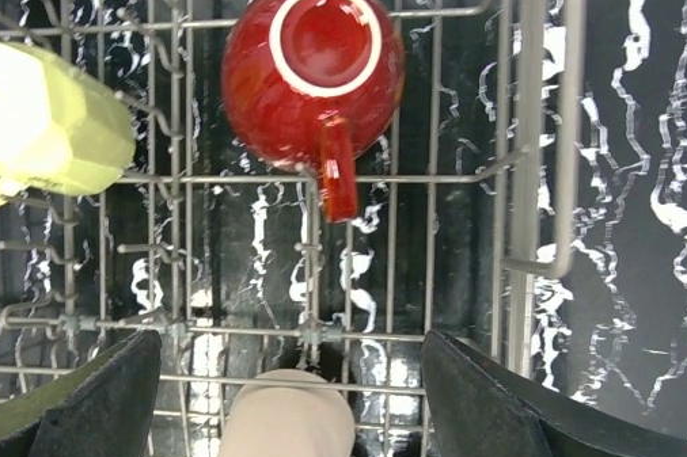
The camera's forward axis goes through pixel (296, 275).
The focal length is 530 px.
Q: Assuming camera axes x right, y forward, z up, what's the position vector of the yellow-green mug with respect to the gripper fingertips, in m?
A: -0.139, 0.126, 0.102
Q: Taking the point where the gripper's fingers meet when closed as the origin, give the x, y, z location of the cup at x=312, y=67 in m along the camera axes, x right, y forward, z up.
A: 0.010, 0.117, 0.124
